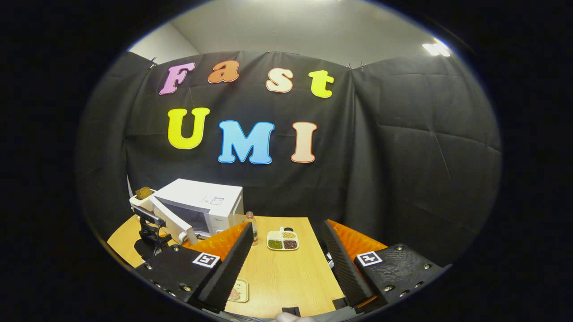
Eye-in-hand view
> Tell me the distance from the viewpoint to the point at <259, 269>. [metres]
roughly 0.42 metres
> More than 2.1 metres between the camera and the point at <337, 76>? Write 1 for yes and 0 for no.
0
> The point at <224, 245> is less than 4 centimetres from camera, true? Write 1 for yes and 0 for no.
0
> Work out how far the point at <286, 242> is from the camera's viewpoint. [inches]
roughly 24 inches
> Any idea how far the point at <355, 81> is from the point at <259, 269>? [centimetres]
roughly 138 centimetres
